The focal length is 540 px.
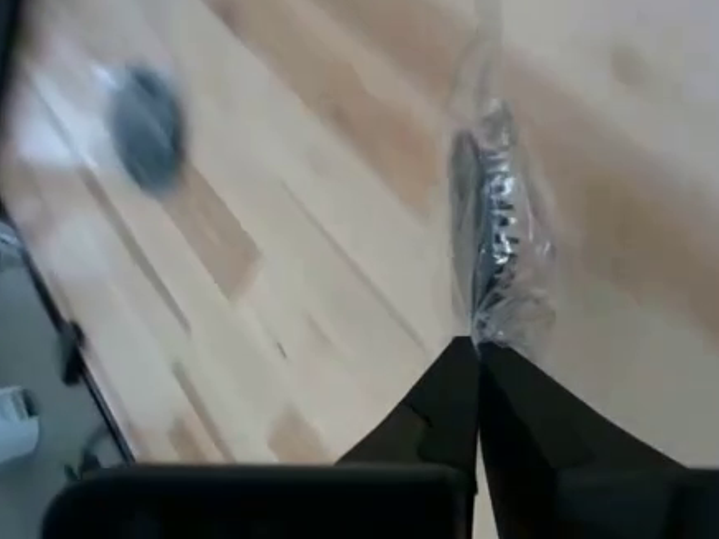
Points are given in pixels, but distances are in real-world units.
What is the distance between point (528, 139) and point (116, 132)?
13.86 inches

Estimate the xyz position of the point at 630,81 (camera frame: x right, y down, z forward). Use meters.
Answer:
(0.099, -0.069, 0.184)

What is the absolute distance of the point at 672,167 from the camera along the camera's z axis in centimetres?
17.6

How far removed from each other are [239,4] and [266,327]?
0.198m

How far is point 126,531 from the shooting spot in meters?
0.039

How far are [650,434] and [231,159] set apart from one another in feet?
0.918

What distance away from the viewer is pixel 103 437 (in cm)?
48.0

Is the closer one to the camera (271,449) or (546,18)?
(546,18)

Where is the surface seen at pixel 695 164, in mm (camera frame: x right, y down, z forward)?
(116, -37, 171)

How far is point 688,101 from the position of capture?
17.1 centimetres

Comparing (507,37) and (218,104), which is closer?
(507,37)

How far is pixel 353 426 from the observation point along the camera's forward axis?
0.935 feet

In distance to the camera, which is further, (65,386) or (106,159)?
(65,386)

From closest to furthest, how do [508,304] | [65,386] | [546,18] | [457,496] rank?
1. [457,496]
2. [508,304]
3. [546,18]
4. [65,386]

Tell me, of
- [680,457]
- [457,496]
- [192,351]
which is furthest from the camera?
[192,351]

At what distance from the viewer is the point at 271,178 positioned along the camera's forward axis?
32.2 cm

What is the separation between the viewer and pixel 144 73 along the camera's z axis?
1.358 ft

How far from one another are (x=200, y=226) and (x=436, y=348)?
0.655 ft

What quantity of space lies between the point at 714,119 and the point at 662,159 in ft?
0.067

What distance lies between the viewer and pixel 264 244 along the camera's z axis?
0.327m

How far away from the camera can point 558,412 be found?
0.069m

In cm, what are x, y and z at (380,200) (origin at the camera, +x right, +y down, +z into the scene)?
(1.1, -3.4, 26.6)

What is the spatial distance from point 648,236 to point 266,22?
249 millimetres
